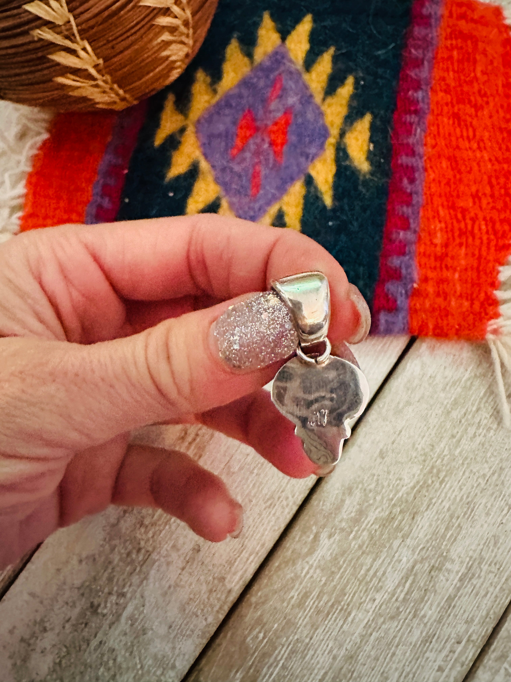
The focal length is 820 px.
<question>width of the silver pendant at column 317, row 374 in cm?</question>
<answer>I'd say 1.6 cm.</answer>
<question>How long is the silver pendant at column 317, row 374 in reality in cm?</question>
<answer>It comes to about 3.6 cm.</answer>
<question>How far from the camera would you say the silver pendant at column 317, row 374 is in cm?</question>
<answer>I'd estimate 15.0 cm.</answer>
